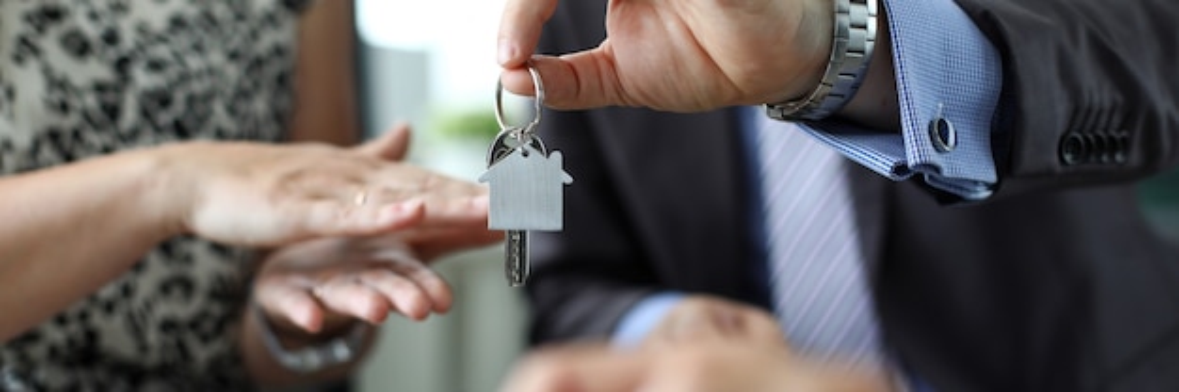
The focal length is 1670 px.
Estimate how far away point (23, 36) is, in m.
0.901
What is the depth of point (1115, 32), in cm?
76.4
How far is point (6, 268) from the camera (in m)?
0.821
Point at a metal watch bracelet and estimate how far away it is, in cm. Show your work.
Pixel: (311, 353)
Edge pixels: (262, 342), (358, 351)
Span in pixels = √((358 - 262)² + (351 - 342)²) = 96 px
True span ≈ 5.5 cm
Distance from the camera = focal length × true span / span in pixels = 1670 × 5.5 / 96 = 95.7 cm
